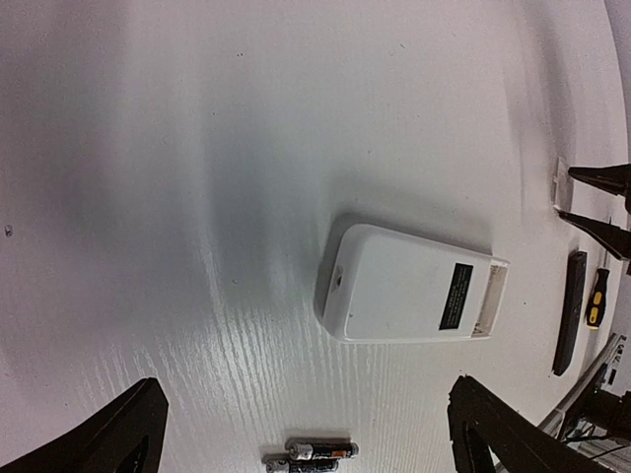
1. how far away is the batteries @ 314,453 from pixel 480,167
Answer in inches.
7.8 inches
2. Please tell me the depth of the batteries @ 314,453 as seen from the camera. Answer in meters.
0.154 meters
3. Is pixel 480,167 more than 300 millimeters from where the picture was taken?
no
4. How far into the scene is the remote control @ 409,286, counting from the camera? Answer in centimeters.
15.2 centimeters
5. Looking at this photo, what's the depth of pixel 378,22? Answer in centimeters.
14.9 centimeters
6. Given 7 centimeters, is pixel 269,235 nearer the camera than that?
no
